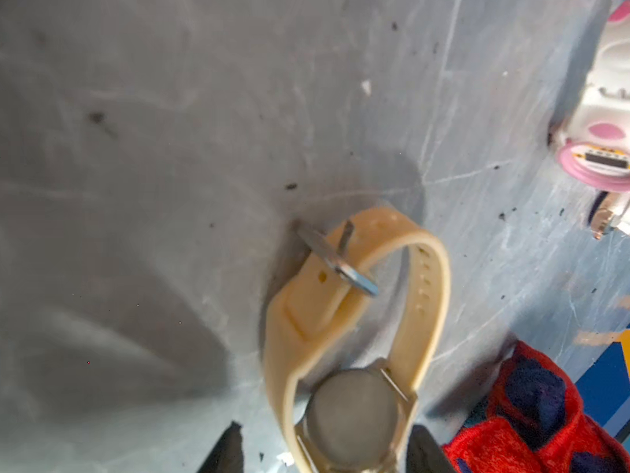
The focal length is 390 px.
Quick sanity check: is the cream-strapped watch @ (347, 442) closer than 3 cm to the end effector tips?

yes

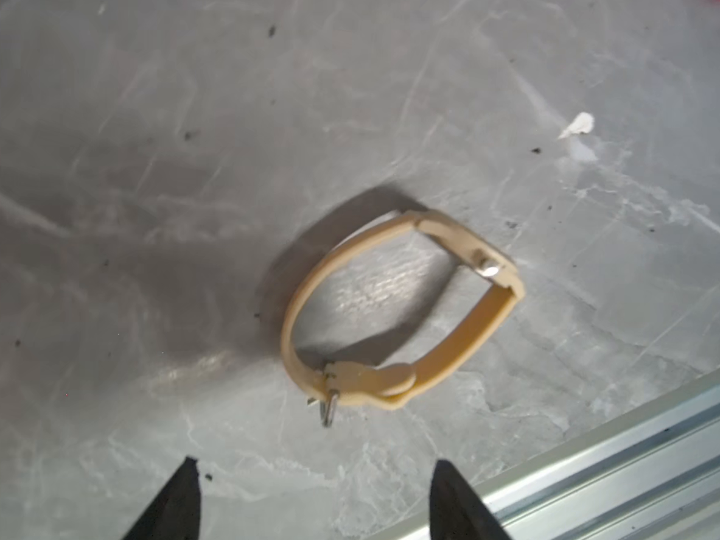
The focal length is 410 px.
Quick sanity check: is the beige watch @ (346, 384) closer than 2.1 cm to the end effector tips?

no

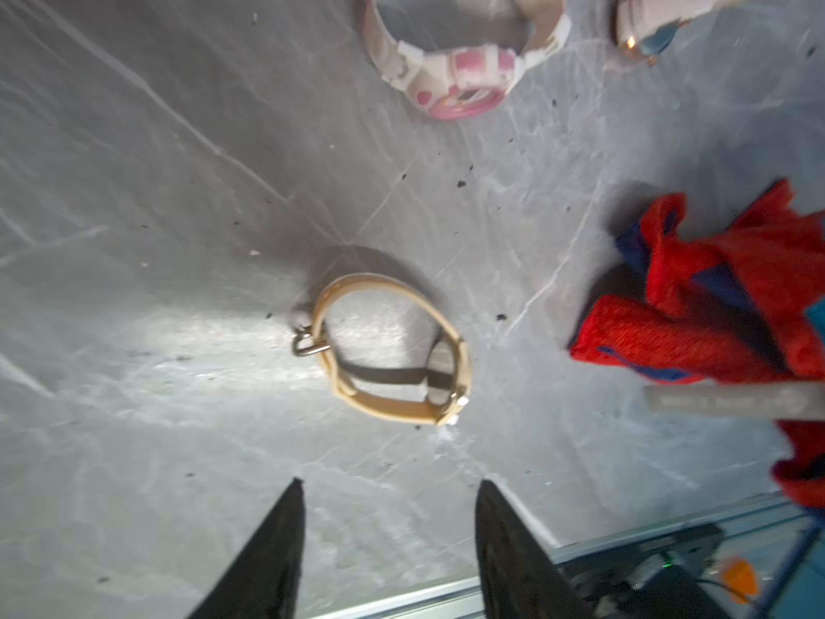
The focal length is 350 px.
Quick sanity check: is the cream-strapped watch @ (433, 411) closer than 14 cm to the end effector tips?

yes

